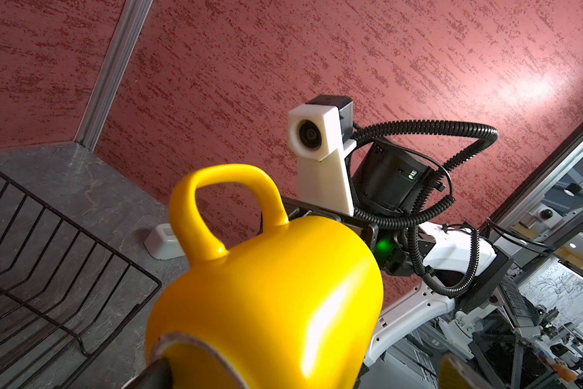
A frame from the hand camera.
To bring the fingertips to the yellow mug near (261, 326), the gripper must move 0.5 inches to the left, 0.9 inches up and 0.2 inches back.
